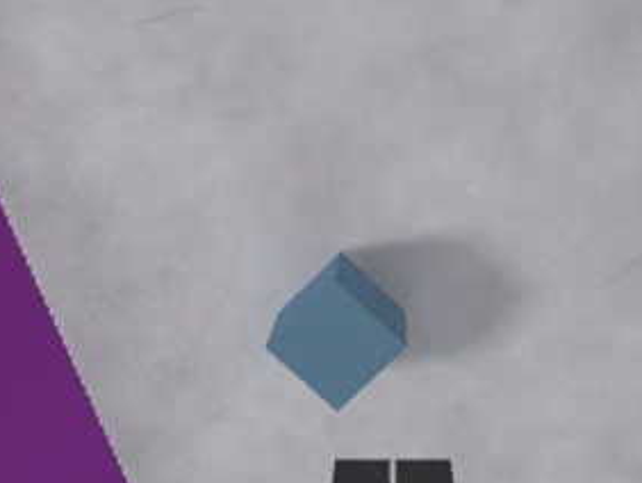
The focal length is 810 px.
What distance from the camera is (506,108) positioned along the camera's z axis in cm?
43.3

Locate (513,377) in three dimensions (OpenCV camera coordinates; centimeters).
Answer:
(11.5, 8.1, 47.4)

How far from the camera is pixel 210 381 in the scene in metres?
0.491

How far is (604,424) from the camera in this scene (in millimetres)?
478

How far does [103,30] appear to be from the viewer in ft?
1.448

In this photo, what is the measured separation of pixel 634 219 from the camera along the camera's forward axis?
443 mm

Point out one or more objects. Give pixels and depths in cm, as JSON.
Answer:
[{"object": "cube", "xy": [338, 331], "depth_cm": 42.0}]

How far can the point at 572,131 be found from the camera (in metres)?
0.433

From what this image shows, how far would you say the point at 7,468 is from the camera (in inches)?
39.20

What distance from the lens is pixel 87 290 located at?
48.2 cm
